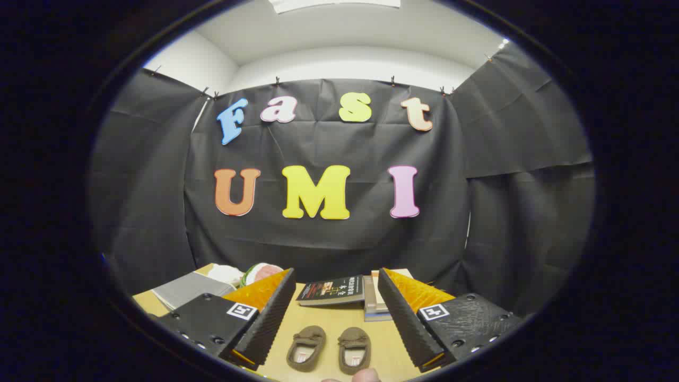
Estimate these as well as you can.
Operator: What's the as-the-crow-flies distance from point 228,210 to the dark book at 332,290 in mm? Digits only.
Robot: 780
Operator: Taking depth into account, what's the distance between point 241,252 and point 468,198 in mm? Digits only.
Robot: 1392
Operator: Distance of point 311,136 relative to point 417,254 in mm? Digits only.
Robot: 956
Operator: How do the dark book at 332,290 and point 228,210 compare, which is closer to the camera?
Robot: dark book at 332,290
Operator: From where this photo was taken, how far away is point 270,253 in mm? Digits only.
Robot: 823
